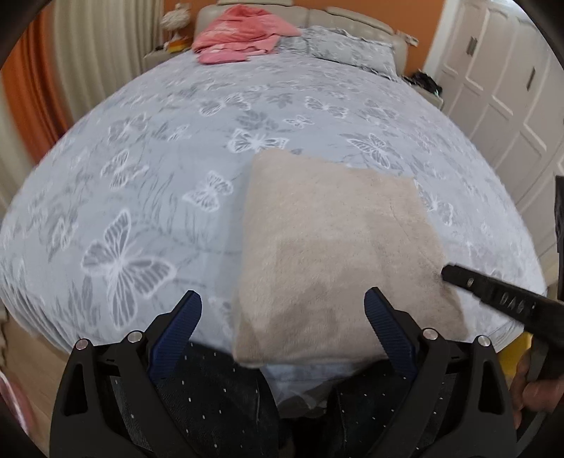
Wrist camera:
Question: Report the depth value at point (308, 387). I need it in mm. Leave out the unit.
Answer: 191

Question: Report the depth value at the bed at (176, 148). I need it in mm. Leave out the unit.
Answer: 356

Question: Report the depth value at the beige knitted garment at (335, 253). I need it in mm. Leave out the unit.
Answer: 181

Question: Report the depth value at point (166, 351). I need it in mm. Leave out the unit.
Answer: 67

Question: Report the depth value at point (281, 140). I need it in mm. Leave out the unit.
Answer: 404

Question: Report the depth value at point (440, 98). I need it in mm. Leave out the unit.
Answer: 1456

